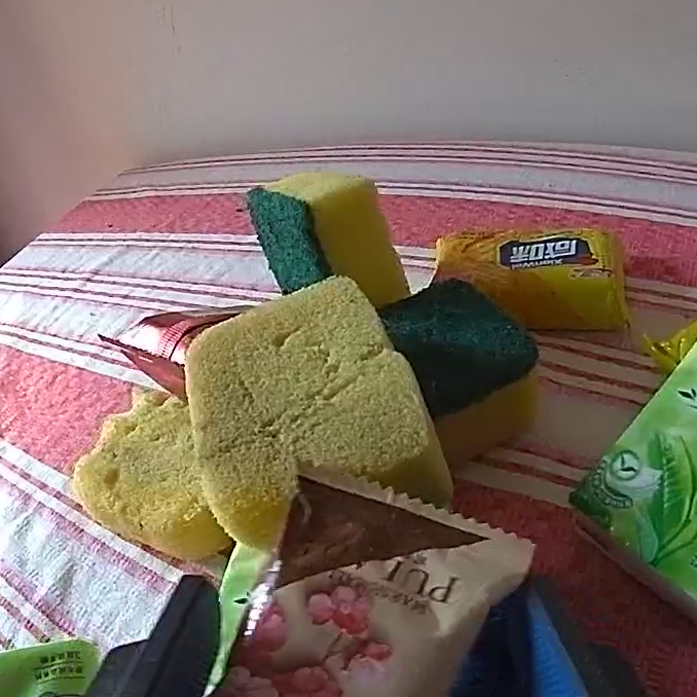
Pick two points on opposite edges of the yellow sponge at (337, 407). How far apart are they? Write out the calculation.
Physical size ≈ 5.3 cm
Edge pixels: (198, 456), (415, 381)
Size in the image = sqrt((415 - 198)^2 + (456 - 381)^2) = 230 px
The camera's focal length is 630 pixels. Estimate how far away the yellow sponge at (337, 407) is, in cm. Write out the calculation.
Depth = focal length * physical size / size in the image = 630 * 5.3 / 230 = 14.5 cm
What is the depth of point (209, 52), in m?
0.415
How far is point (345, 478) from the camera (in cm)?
12.7
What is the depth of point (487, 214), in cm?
29.6
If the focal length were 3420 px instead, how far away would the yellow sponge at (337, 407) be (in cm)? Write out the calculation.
Depth = focal length * physical size / size in the image = 3420 * 5.3 / 230 = 78.8 cm
